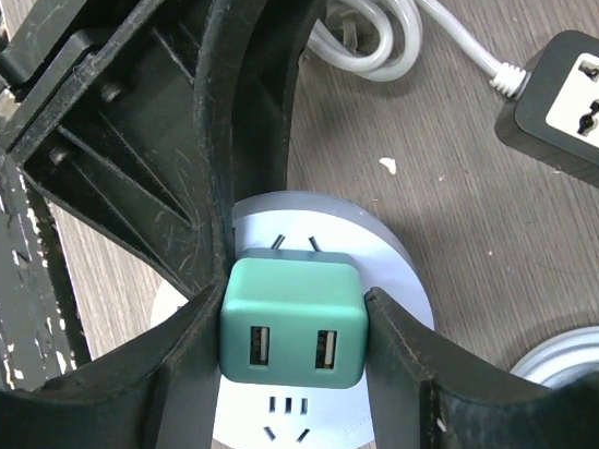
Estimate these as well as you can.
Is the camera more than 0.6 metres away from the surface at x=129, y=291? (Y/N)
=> N
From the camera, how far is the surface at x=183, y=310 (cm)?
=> It's about 11.7 centimetres away.
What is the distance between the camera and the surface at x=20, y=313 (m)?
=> Depth: 0.274 metres.
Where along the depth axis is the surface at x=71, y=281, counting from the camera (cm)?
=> Somewhere near 27.4 centimetres.
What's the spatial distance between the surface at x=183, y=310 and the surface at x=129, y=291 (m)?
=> Roughly 0.163 metres in a straight line.
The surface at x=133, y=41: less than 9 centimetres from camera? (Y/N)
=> N
